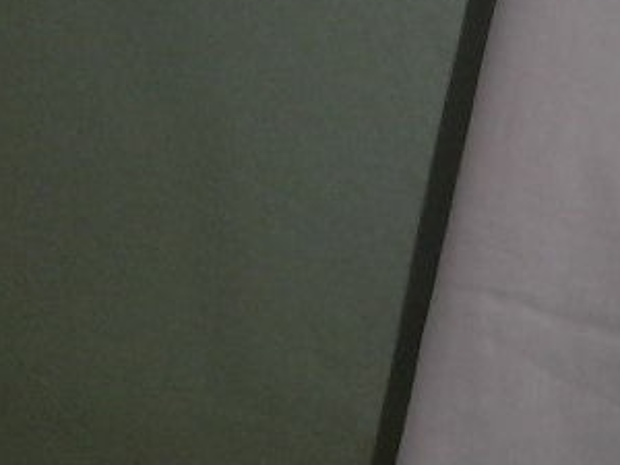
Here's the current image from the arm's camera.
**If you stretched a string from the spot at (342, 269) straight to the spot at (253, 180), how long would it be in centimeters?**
2.4 cm.

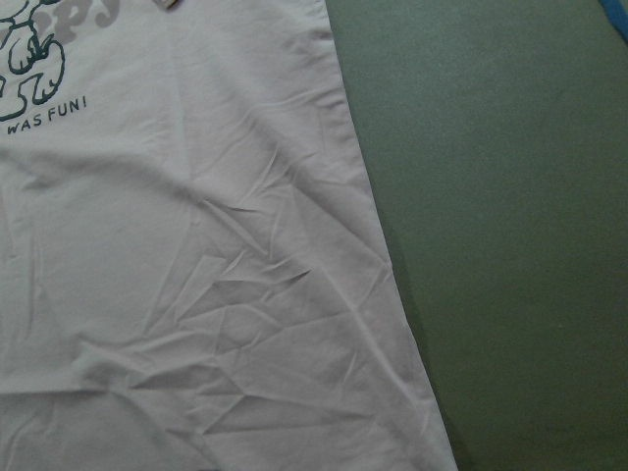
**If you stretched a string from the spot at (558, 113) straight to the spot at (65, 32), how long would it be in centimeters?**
36.2 cm.

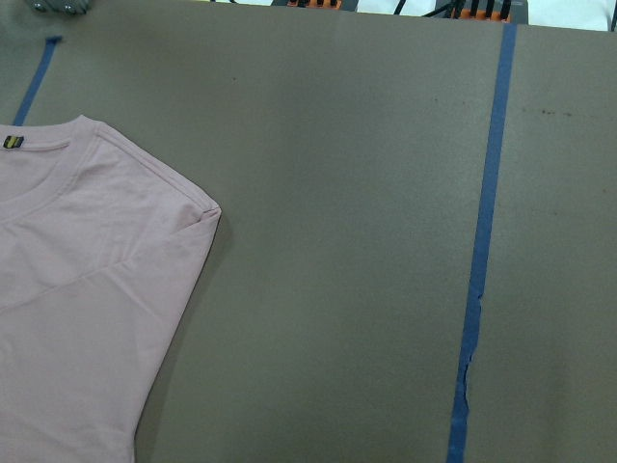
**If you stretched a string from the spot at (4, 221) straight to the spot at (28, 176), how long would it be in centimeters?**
4.2 cm.

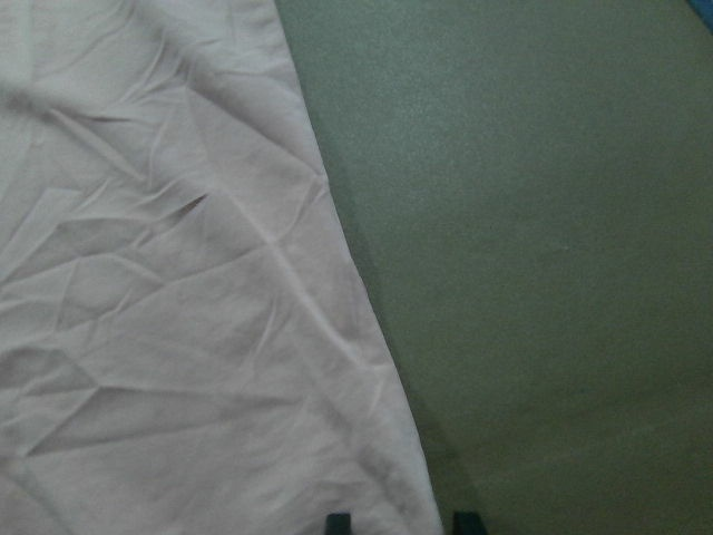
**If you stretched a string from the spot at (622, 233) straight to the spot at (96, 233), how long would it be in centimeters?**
19.0 cm.

